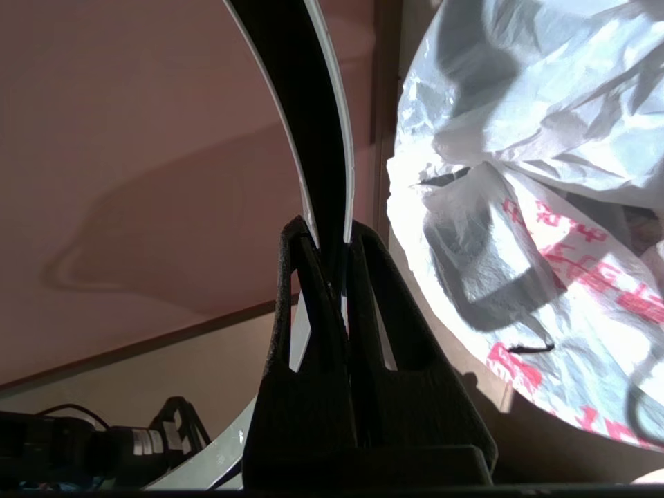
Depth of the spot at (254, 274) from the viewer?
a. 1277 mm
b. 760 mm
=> b
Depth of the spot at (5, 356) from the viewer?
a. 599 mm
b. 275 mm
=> a
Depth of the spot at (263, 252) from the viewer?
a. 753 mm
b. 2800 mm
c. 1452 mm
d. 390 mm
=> a
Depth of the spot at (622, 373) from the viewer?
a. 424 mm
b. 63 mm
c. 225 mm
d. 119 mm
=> c
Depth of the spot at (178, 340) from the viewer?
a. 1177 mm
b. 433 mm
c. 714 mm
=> c
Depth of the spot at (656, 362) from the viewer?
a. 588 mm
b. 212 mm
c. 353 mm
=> b
